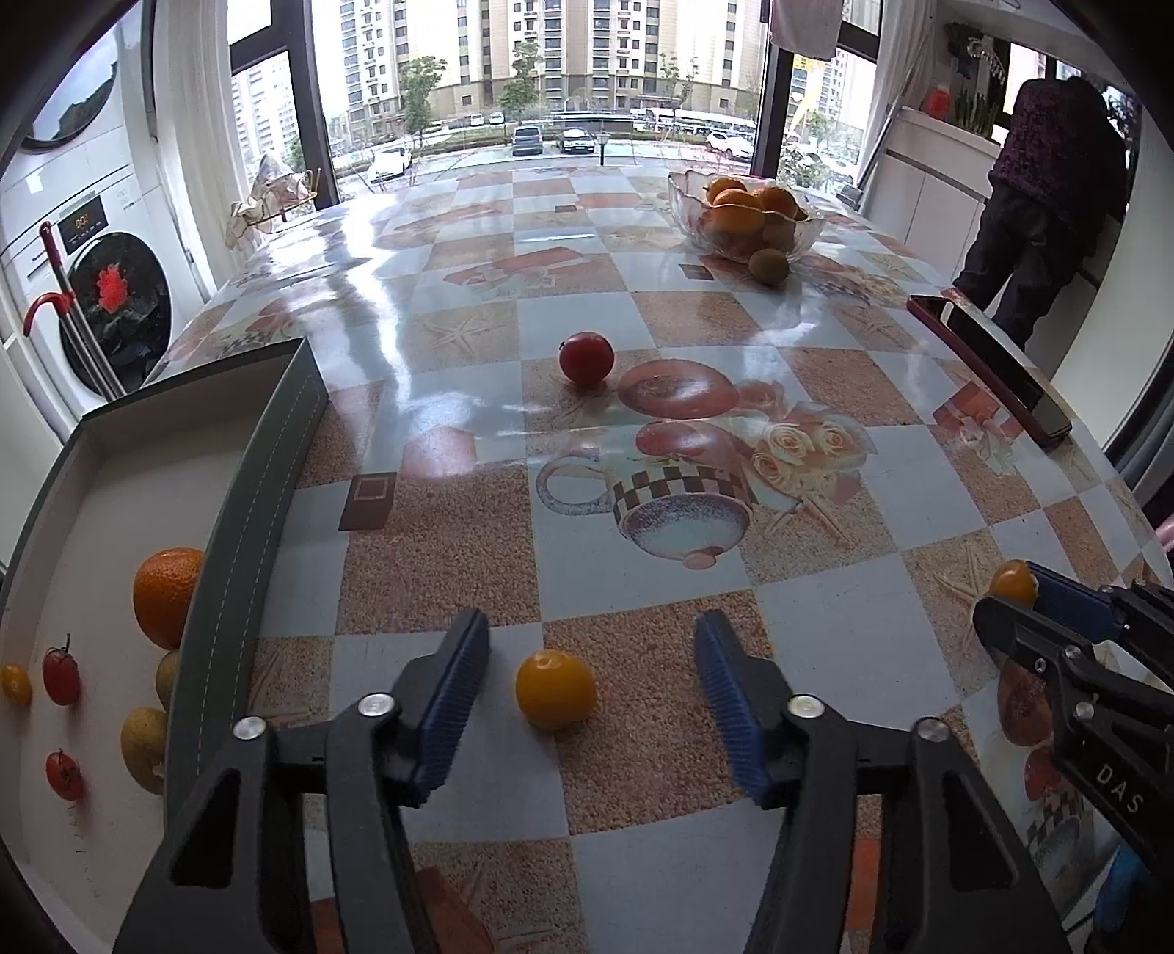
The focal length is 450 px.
Query: In which direction, left or right, would the green-brown fruit at 769,266 travel across the frame if it were taken away from the middle?
Result: right
Query: Someone named the side of the red fruit at 585,358 that the green-brown fruit at 769,266 is on and got it wrong. Which side did they name, left or right?
Result: left
Query: Towing the red fruit at 585,358 and the small orange fruit at 555,688 away from the lens together, is the red fruit at 585,358 the trailing one?
Result: no
Query: A gripper starting at the camera moves straight at a fixed speed. Which of the red fruit at 585,358 or the small orange fruit at 555,688 takes less time to reach?
Result: the small orange fruit
Query: Scanning the photo bottom row first and moving up, which gets encountered earlier, the red fruit at 585,358 or the small orange fruit at 555,688?
Result: the small orange fruit
